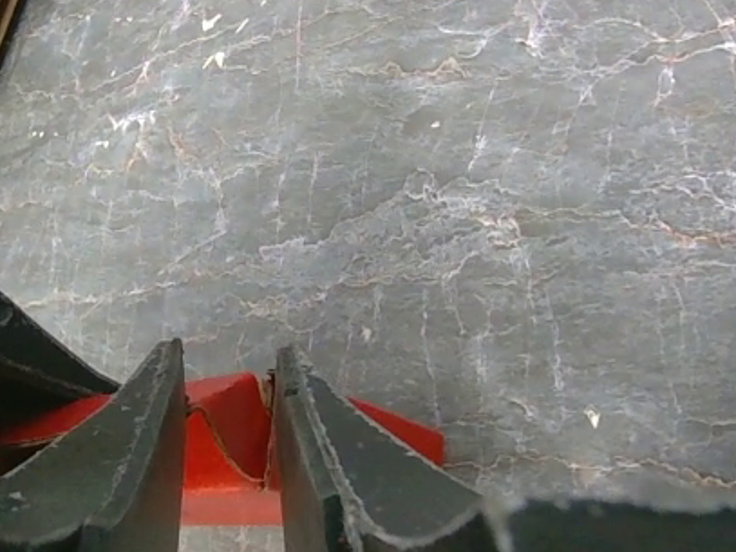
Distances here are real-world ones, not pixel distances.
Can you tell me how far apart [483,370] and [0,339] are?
0.131m

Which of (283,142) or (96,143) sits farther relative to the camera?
(96,143)

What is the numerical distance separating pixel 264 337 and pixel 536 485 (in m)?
0.105

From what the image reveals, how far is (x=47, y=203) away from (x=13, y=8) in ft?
0.528

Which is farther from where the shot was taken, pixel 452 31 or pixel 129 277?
pixel 129 277

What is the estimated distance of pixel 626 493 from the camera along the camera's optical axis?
0.658 ft

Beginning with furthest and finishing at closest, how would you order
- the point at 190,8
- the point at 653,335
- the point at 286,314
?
the point at 190,8
the point at 286,314
the point at 653,335

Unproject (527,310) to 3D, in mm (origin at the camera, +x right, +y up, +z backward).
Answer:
(43, -10, -229)

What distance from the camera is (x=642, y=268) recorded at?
0.715ft

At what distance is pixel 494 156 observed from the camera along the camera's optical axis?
252 millimetres

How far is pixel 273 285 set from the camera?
279mm

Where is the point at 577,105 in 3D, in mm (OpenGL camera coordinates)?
(61, 50, -244)

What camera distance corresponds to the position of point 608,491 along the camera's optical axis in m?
0.203

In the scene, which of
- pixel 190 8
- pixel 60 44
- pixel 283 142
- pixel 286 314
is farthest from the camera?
pixel 60 44

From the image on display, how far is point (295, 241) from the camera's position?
281mm

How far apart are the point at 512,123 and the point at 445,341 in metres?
0.072

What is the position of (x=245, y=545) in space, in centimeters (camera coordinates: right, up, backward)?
(-3.9, -8.6, -24.7)

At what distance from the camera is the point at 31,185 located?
385 millimetres

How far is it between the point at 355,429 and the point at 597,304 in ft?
0.444

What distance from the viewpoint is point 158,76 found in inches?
14.19

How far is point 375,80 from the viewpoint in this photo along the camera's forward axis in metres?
0.288

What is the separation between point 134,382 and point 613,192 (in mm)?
158
